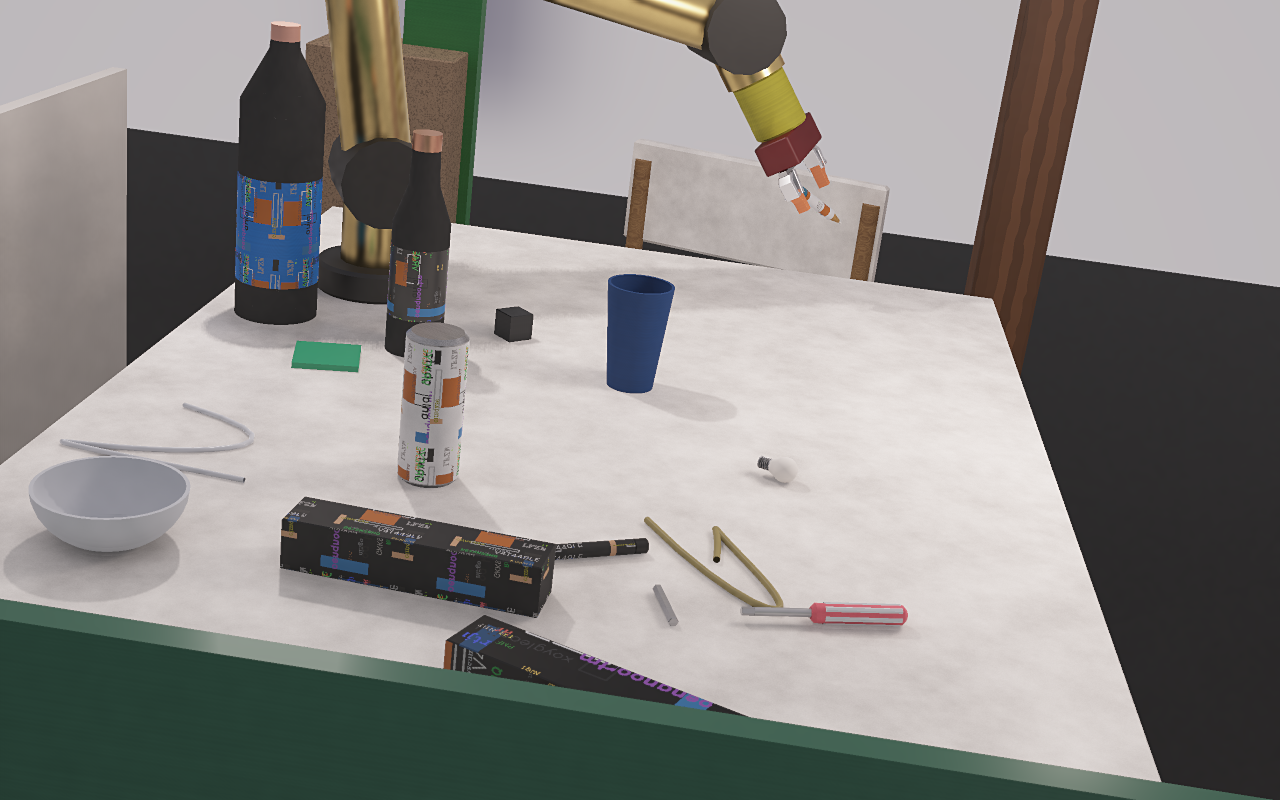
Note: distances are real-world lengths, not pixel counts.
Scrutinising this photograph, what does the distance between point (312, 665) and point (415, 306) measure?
0.858 m

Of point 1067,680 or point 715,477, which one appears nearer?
point 1067,680

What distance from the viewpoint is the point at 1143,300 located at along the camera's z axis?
5.321 meters

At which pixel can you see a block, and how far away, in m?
(513,324), 1.735 m

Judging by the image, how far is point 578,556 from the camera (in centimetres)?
126.4

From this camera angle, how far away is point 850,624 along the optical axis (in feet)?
3.984

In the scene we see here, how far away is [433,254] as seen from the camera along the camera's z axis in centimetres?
162.4

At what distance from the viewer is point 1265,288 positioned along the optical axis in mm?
5668

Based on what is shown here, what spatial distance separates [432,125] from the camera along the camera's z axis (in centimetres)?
404.6

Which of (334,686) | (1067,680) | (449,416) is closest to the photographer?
(334,686)

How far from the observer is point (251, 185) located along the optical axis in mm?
1659

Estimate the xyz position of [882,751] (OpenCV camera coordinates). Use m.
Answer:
(0.121, 0.176, 0.800)

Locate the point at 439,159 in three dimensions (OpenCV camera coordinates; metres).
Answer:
(-0.202, -0.242, 1.610)

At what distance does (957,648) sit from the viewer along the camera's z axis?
120.1 centimetres

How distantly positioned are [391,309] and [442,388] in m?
0.347

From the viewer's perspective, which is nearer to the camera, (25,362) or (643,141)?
(25,362)

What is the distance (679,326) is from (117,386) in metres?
0.654

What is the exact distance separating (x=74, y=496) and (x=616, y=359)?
0.582 metres
